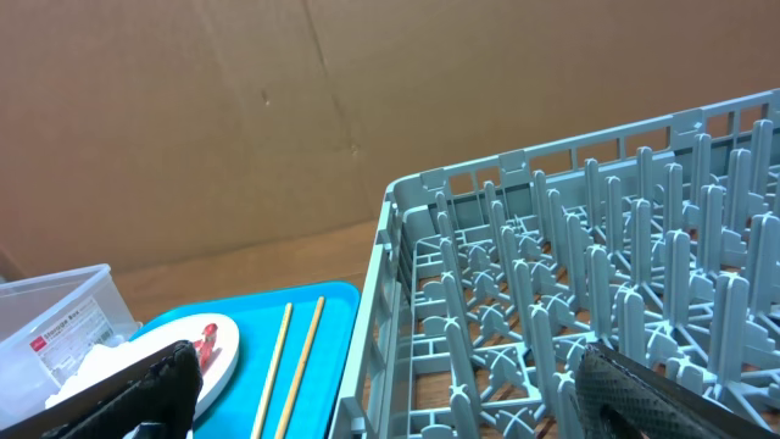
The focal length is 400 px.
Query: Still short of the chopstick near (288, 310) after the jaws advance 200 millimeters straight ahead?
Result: Yes
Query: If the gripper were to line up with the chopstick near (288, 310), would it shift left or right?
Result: Left, judging by the image.
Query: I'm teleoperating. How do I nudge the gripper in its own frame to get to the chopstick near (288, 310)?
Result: Move the gripper 117 millimeters left, 218 millimeters down and 302 millimeters forward.
